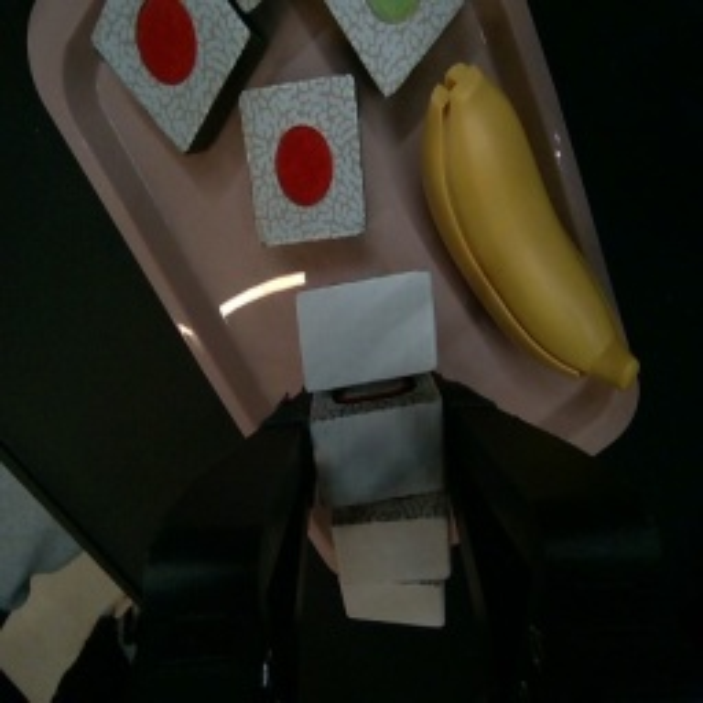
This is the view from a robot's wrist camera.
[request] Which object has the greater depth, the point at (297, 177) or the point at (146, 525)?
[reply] point at (146, 525)
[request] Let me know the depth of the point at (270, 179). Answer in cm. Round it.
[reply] 15
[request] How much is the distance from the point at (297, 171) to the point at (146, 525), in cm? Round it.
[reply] 17
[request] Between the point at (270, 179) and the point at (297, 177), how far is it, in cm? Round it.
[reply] 1
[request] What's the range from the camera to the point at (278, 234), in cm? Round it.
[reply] 15
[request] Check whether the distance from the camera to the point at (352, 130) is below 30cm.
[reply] Yes.
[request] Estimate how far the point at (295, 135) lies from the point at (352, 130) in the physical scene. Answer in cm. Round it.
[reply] 2
